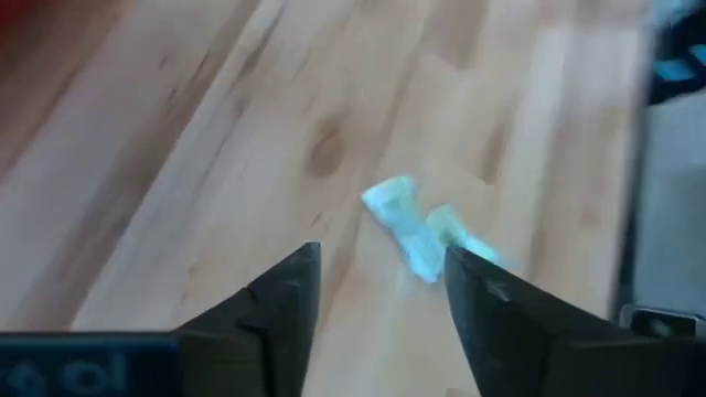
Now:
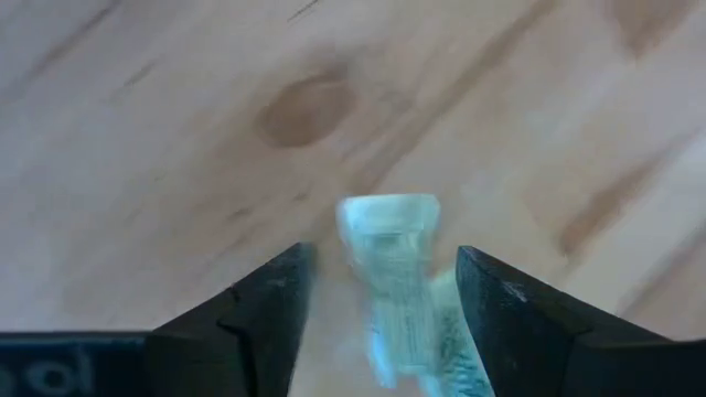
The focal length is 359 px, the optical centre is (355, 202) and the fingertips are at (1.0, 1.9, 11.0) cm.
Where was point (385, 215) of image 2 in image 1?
[387, 192]
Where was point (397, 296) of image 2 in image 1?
[415, 234]
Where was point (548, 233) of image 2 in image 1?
[474, 171]
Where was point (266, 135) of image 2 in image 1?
[312, 173]
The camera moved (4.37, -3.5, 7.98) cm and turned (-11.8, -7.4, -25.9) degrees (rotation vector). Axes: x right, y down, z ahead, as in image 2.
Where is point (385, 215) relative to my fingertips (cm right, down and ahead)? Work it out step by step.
Match in image 1: (387, 192)
Lens distortion: small
With the camera's turn undone = (387, 192) rotated by (11.8, 7.4, 25.9) degrees = (453, 145)
Parallax in y = 145 - 215 = -70 px
Pixels from centre = 145 - 202 = -57 px
Depth = (focal length * move down - pixels from centre * move ahead) / parallax = (359 * (-3.5) - (-57) * 7.98) / (-70) = (-1256.5 - (-454.86)) / (-70) = -801.64 / (-70) = 11.5 cm
Right of the camera = (x - centre x) * depth / focal length = (385 - 355) * 11.5 / 359 = 1.0 cm
Down from the camera = (y - centre y) * depth / focal length = (215 - 202) * 11.5 / 359 = 0.4 cm
From the fingertips = (right, down, depth) - fingertips = (1.0, 0.4, 11.5) - (1.0, 1.9, 11.0) = (0.0, -1.5, 0.5) cm
Between the fingers? maybe
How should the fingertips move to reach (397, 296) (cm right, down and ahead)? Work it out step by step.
Match in image 1: (415, 234)
Lens distortion: small
With the camera's turn undone = (415, 234) rotated by (11.8, 7.4, 25.9) degrees = (458, 196)
Parallax in y = 196 - 296 = -100 px
Pixels from centre = 196 - 202 = -6 px
Depth = (focal length * move down - pixels from centre * move ahead) / parallax = (359 * (-3.5) - (-6) * 7.98) / (-100) = (-1256.5 - (-47.88)) / (-100) = -1208.62 / (-100) = 12.1 cm
Right of the camera = (x - centre x) * depth / focal length = (397 - 355) * 12.1 / 359 = 1.4 cm
Down from the camera = (y - centre y) * depth / focal length = (296 - 202) * 12.1 / 359 = 3.2 cm
From the fingertips = (right, down, depth) - fingertips = (1.4, 3.2, 12.1) - (1.0, 1.9, 11.0) = (0.4, 1.3, 1.1) cm
Between the fingers? maybe
